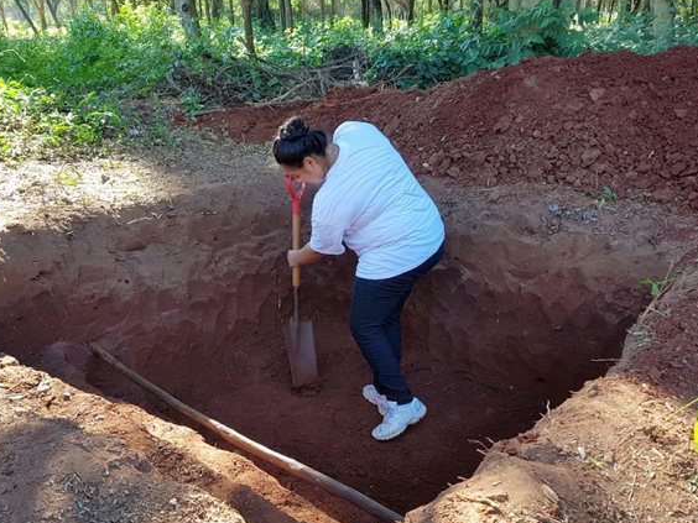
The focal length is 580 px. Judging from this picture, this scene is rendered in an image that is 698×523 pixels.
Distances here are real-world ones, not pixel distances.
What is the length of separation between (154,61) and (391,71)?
277cm

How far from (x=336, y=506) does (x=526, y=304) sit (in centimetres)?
179

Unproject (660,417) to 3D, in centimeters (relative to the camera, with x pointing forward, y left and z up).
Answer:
(231, -122, -61)

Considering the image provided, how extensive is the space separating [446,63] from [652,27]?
16.8 feet

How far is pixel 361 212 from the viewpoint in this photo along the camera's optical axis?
10.2 ft

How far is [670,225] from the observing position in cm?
363

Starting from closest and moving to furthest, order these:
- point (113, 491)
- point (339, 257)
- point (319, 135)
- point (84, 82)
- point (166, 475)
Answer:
point (113, 491) < point (166, 475) < point (319, 135) < point (339, 257) < point (84, 82)

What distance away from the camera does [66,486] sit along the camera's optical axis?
201 cm

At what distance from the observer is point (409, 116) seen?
5079 mm

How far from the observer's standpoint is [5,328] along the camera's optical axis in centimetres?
338

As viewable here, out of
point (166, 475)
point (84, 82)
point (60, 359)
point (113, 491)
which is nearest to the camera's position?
point (113, 491)

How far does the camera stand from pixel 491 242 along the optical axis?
13.0 ft

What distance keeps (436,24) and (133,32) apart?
180 inches

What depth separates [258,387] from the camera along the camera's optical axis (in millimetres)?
4323

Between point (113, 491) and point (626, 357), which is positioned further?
point (626, 357)

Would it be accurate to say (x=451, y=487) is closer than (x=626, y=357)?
Yes

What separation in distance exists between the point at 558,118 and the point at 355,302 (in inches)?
88.4

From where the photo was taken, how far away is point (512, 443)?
2.39m

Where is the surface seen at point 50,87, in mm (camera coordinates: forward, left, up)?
(5950, 3119, 1821)

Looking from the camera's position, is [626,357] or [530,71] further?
[530,71]

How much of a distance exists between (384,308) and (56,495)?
1949 mm

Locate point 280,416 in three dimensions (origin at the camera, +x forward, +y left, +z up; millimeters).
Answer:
(4145, 495, -1111)

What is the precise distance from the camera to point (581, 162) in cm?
420
